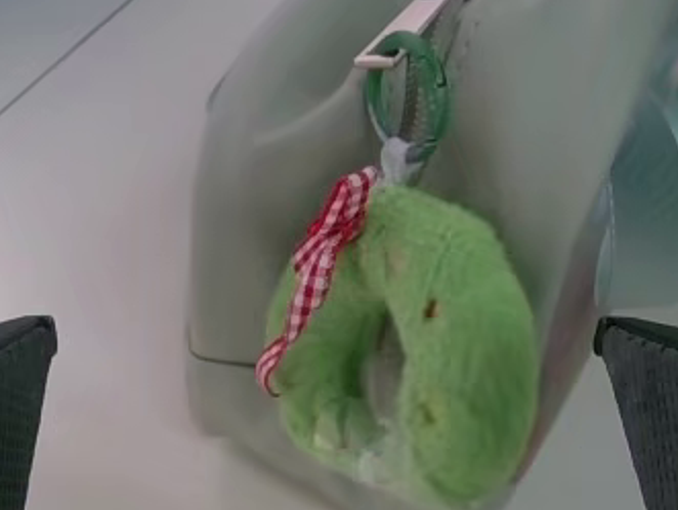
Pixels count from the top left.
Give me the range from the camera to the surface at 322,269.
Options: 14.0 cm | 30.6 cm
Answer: 14.0 cm
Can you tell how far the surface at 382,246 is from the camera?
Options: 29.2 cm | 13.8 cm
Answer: 13.8 cm
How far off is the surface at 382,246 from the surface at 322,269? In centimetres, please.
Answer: 1.1 cm
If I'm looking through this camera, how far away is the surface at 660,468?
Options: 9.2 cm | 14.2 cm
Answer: 9.2 cm
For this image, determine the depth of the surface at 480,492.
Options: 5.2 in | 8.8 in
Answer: 5.2 in
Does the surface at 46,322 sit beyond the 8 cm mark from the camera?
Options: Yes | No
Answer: Yes
